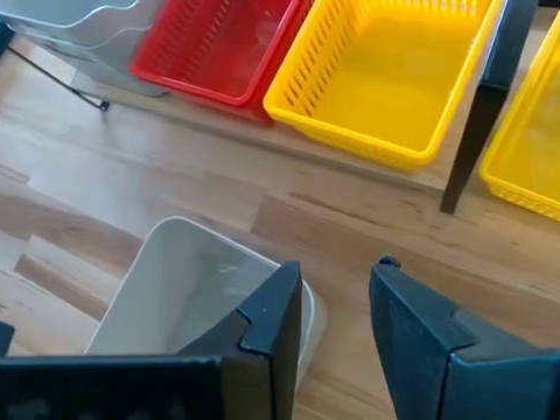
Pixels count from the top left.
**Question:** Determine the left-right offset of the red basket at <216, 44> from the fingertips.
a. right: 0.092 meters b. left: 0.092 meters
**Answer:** b

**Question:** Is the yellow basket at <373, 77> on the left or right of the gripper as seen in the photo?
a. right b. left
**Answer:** a

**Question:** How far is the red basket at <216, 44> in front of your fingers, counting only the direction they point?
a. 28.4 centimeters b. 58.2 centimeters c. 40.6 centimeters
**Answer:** a

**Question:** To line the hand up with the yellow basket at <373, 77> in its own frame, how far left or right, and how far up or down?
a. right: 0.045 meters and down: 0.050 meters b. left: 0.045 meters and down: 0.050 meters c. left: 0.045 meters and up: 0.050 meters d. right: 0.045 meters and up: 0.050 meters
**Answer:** d

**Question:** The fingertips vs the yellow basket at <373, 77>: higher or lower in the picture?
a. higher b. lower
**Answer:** b

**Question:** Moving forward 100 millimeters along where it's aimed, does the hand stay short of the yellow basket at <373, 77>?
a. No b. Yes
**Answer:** b

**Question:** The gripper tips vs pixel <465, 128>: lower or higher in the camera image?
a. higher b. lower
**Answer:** b

